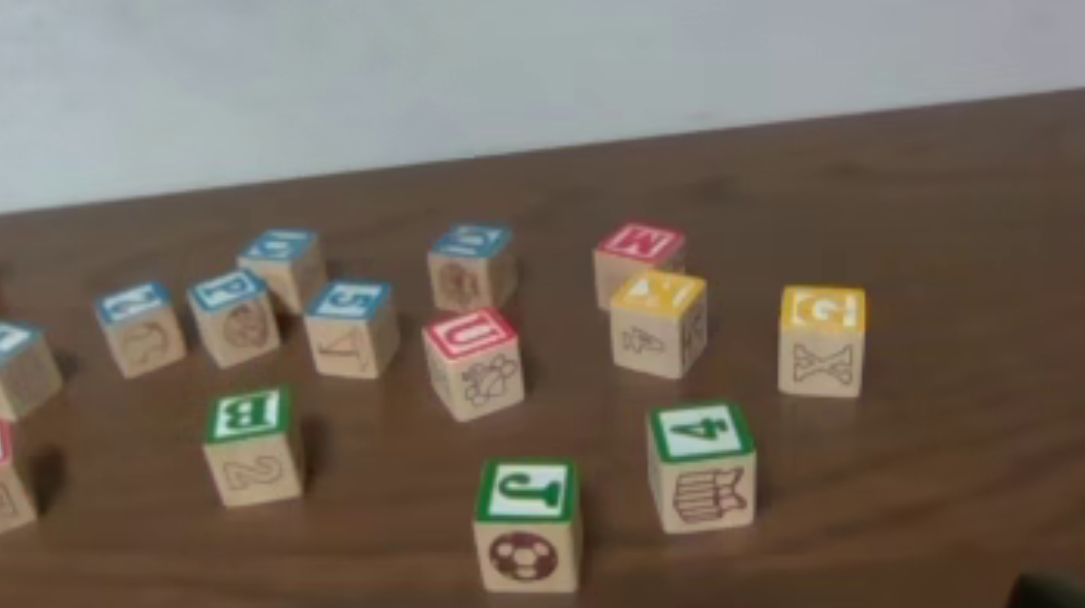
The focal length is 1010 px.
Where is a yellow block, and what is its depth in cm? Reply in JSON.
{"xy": [823, 308], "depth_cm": 37.7}
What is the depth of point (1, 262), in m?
0.587
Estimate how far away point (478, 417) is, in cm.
40.0
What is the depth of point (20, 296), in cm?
54.8
